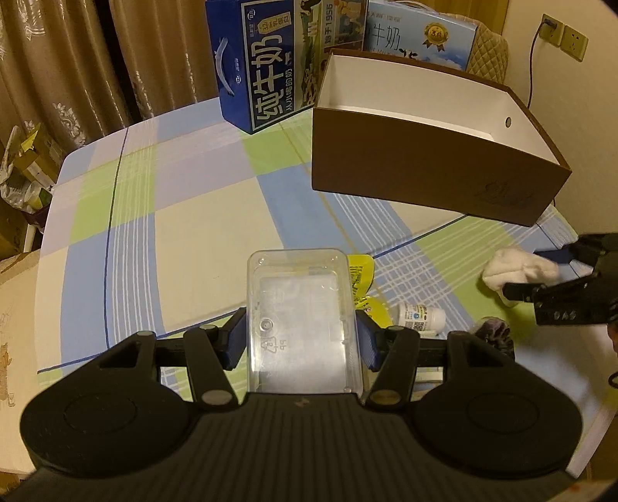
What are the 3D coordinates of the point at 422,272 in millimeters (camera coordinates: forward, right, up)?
(296, 131, -29)

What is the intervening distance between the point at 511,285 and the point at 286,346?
0.786 feet

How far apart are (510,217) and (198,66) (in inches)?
55.17

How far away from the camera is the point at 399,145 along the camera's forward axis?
283 millimetres

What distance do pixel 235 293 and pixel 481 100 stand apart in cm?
52.7

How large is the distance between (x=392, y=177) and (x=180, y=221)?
0.862 ft

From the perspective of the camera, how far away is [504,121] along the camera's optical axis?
402 mm

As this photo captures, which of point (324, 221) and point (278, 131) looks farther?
point (278, 131)

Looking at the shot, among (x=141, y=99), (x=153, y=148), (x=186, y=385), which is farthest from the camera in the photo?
(x=141, y=99)

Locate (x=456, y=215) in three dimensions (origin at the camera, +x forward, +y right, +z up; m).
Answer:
(0.344, 0.205, 0.040)

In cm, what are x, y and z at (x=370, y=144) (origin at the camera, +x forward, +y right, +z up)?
(28.9, 7.3, 10.8)

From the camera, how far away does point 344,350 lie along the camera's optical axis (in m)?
0.121

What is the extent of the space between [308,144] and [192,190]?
0.186m

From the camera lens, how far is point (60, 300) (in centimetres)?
26.3

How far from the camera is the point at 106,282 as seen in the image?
28.3 centimetres

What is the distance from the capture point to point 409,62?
0.396 metres

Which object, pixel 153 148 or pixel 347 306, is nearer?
pixel 347 306

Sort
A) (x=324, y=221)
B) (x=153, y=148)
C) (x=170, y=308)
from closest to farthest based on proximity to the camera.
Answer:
1. (x=170, y=308)
2. (x=324, y=221)
3. (x=153, y=148)

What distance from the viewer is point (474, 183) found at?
0.979 ft

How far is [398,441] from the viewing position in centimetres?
4.6

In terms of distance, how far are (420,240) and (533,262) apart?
138 mm

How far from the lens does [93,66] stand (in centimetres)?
85.8

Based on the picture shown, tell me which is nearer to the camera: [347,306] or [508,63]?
[347,306]
